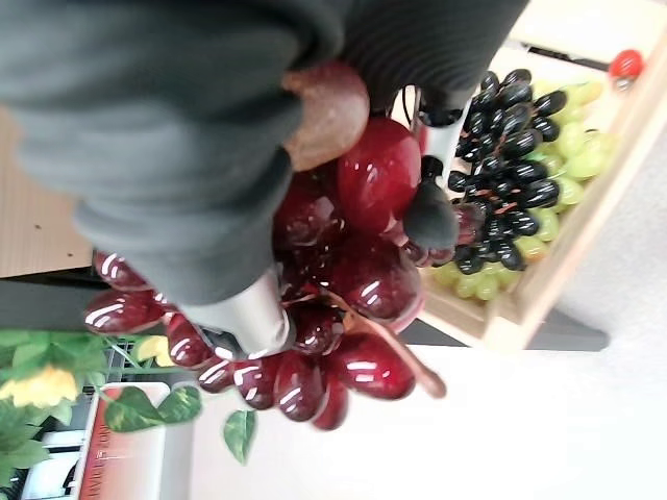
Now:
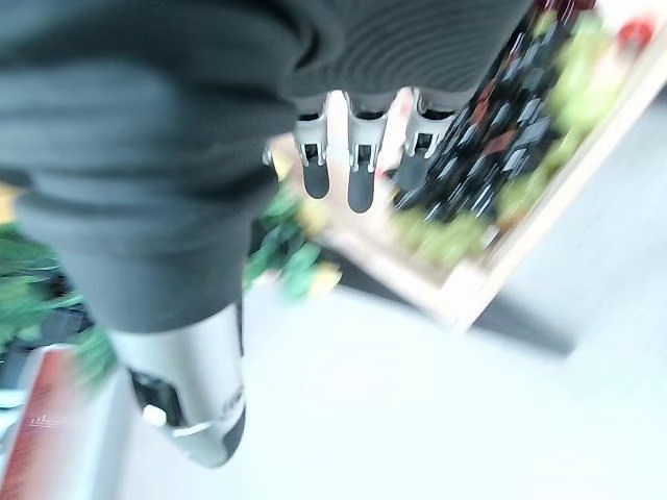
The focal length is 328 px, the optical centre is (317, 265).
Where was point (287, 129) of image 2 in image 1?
on the gripper
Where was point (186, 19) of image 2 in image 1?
on the gripper
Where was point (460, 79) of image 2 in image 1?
on the gripper
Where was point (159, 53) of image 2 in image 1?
on the gripper
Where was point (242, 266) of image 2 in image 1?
moved
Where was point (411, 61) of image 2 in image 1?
on the gripper
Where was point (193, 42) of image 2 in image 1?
on the gripper
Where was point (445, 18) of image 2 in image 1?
on the gripper
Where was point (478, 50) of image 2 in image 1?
on the gripper
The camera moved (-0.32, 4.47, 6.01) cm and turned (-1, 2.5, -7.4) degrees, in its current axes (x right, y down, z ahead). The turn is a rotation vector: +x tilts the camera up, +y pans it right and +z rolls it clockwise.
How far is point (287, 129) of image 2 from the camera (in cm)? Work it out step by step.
Match in image 1: it moves with the camera, so can't triangulate
Depth by eye ~ 6.2 cm
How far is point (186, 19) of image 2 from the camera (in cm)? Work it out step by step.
Match in image 1: it moves with the camera, so can't triangulate
Depth by eye ~ 4.2 cm
